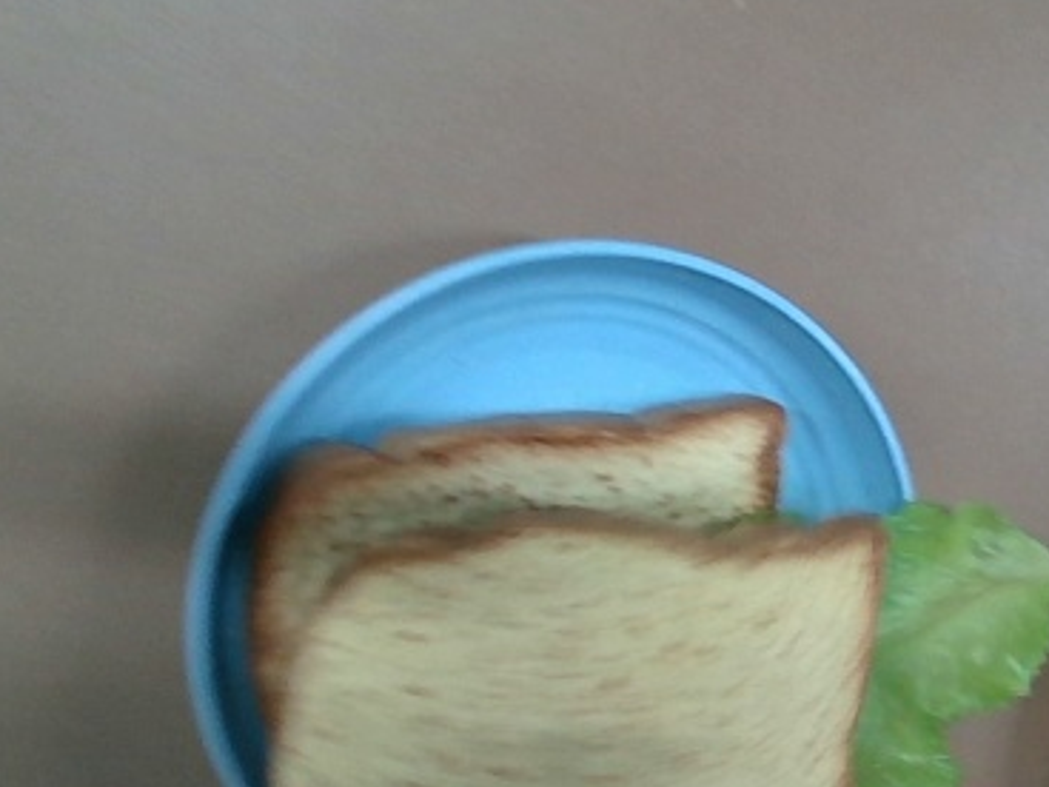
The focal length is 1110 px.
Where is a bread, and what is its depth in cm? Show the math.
Pixel: (577, 722)
Endpoints: (281, 730), (848, 742)
Size in pixels = sqrt((848 - 281)**2 + (742 - 730)**2) = 567 px
Real size ~ 14.4 cm
Depth = focal length * real size / size in pixels = 1110 * 14.4 / 567 = 28.2 cm
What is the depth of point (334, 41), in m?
0.259
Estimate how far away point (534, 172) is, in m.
0.284
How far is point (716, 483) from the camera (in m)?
0.298
